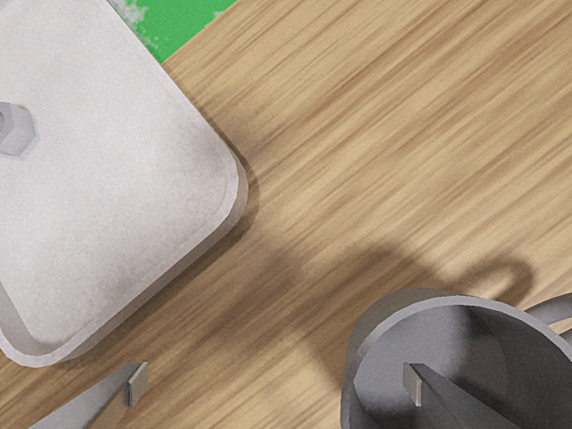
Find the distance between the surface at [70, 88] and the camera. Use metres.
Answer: 0.263 meters
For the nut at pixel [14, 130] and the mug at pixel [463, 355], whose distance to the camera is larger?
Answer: The nut
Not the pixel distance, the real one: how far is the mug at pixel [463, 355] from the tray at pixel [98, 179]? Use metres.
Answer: 0.240 meters
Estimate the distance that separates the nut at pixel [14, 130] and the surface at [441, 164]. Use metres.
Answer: 0.268 meters
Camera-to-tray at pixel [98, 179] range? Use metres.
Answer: 0.247 meters
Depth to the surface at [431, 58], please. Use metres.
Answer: 0.223 meters
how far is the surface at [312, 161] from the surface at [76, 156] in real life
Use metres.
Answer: 0.159 meters
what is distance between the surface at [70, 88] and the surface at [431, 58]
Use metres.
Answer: 0.240 meters
